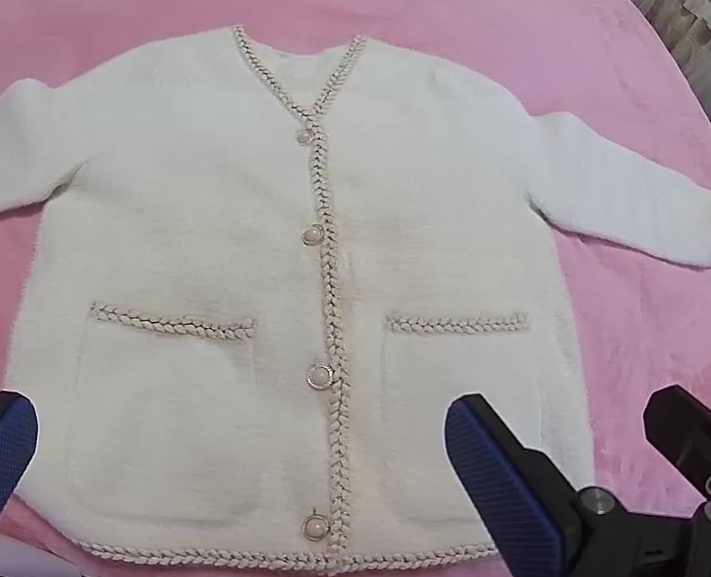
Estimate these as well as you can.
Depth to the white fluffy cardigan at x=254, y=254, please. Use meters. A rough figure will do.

roughly 0.53m

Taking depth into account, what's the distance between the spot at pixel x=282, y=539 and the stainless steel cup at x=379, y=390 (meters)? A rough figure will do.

I don't see a stainless steel cup.

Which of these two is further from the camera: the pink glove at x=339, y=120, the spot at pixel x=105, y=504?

I don't see any pink glove in this image.

